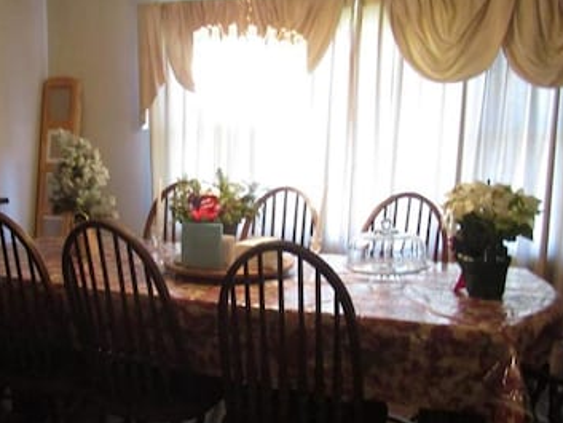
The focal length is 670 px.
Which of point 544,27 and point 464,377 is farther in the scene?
point 544,27

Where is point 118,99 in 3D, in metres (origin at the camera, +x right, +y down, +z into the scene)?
(-1.12, -0.77, 4.57)

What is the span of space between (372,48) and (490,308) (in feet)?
7.18

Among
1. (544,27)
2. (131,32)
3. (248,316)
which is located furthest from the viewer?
(131,32)

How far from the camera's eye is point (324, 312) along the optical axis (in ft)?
6.75

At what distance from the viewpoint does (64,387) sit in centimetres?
233

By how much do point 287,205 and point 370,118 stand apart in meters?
0.69

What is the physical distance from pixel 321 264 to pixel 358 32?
2.41 m

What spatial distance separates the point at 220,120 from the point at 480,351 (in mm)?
2669

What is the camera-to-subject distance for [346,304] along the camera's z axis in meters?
1.82

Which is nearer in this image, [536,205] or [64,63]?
[536,205]

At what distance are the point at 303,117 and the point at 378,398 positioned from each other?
7.73 ft

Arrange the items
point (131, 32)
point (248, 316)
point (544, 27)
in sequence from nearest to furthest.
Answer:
point (248, 316)
point (544, 27)
point (131, 32)

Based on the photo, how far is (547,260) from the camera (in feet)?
12.2

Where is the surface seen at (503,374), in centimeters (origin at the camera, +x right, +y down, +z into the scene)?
(59, 44, 186)

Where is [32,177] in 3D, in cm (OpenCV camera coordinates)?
(-176, -24, 461)

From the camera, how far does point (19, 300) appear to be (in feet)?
7.52

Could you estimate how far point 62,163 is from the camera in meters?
2.69

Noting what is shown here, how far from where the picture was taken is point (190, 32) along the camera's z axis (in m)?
4.23

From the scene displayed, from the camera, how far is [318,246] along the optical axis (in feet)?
10.7

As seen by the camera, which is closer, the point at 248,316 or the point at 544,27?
the point at 248,316

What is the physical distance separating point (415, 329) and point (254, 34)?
4.13 ft

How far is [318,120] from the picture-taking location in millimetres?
4044
